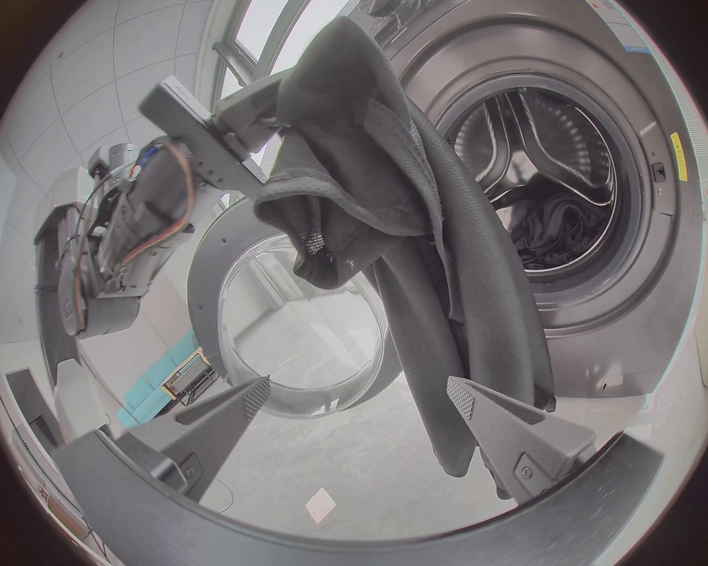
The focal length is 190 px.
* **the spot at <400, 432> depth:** 465 millimetres
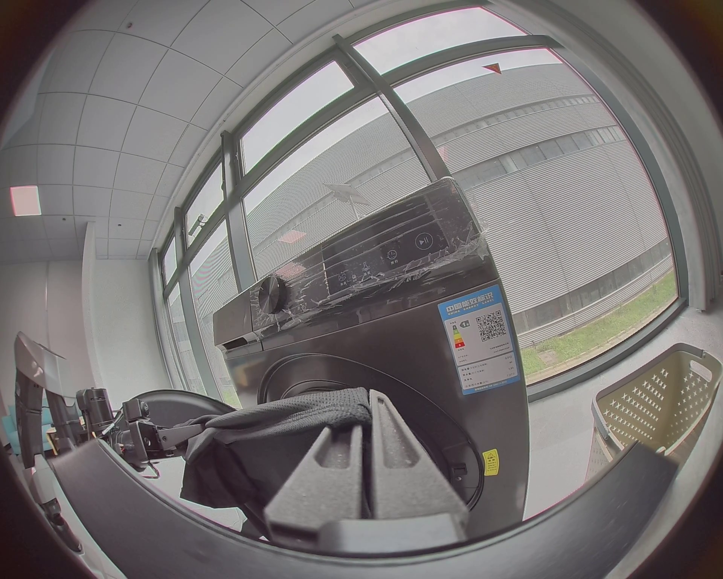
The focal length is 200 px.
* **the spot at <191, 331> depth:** 1970 millimetres
